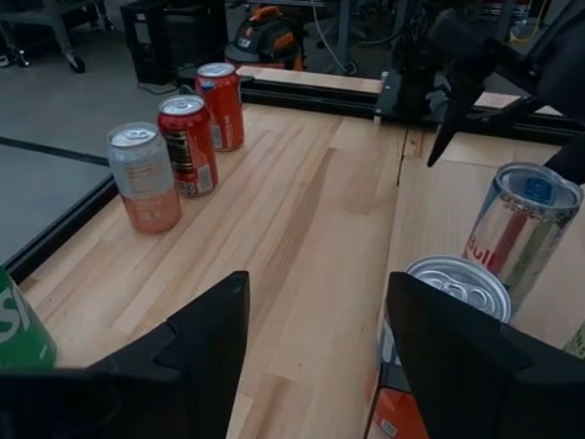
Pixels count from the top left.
What is the direct line distance between the point at <198, 332> and the point at <35, 239> in centimeters? Tell me briefly. Roughly 48 centimetres.
Does the point at <136, 146> lie farther from the camera than the point at <364, 22>? No.
For this image, determine the depth of the point at <52, 80>. Give it in centimeters. Tell me briefly. 304 centimetres.
I want to know how far the point at <151, 41> is from the camera. Give it in centimeters. Tell me briefly. About 271 centimetres from the camera.
I want to know how far the point at <35, 239> is from the camera. Give it in centimeters. Tell me briefly. It's about 46 centimetres away.
Camera distance of the point at <51, 160> in centimeters? Tell me briefly. It's 217 centimetres away.
is the camera less than 9 centimetres away from the point at <198, 332> Yes.
